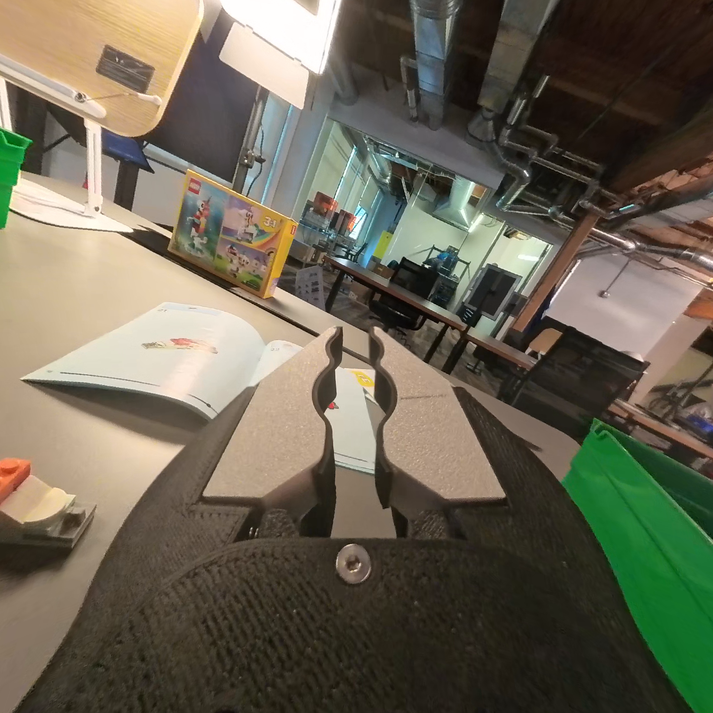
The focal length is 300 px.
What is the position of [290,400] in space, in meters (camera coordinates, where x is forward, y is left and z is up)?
(0.090, 0.020, -0.013)

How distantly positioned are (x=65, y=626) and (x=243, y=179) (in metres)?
0.832

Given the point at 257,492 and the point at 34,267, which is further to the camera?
the point at 34,267

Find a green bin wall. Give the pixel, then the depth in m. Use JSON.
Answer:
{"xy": [636, 521], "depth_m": 0.189}

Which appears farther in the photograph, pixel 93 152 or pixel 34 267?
pixel 93 152

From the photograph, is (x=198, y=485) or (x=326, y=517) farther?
(x=326, y=517)

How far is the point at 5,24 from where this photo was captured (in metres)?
0.398

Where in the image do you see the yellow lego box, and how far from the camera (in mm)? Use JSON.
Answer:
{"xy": [235, 239], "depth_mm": 509}

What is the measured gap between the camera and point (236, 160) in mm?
2023

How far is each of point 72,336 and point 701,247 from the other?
22.490 ft

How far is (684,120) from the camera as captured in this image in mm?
2875

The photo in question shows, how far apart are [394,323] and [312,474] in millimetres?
2952

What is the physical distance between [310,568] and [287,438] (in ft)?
0.109

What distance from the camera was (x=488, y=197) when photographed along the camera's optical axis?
496.5cm

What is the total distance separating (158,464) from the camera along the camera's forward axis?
0.169 m

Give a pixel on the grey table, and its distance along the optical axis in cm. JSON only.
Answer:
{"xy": [77, 270], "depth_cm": 33.0}

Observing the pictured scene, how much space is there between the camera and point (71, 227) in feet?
1.428

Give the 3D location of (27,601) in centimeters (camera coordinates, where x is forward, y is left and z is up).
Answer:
(10.4, 11.4, -8.5)

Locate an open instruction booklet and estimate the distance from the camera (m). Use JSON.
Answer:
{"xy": [154, 358], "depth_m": 0.227}

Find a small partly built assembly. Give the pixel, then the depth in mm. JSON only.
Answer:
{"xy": [35, 509], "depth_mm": 115}

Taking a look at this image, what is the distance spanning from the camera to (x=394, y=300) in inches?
112.86

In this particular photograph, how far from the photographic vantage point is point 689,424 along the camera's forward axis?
139.09 inches
